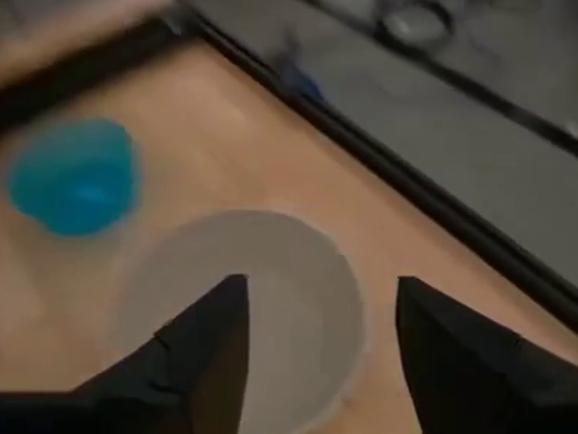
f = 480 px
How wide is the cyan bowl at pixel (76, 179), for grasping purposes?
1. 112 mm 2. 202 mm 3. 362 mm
1
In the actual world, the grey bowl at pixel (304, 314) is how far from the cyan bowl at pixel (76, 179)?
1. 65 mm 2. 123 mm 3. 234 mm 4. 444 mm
3
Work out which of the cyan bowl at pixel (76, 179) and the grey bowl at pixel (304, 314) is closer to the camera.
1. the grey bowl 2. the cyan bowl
1
